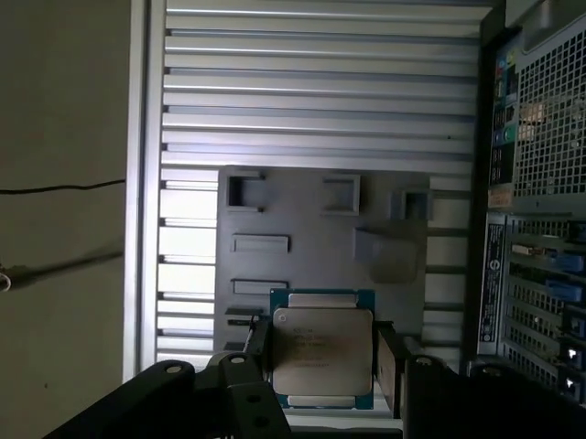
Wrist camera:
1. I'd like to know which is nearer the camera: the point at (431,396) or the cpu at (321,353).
point at (431,396)
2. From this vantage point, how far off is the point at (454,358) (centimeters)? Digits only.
38.2
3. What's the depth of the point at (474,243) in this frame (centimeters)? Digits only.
36.5
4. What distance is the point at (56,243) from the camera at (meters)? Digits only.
1.218
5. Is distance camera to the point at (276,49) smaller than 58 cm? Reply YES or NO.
YES
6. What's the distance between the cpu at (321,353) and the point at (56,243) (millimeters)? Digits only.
1342
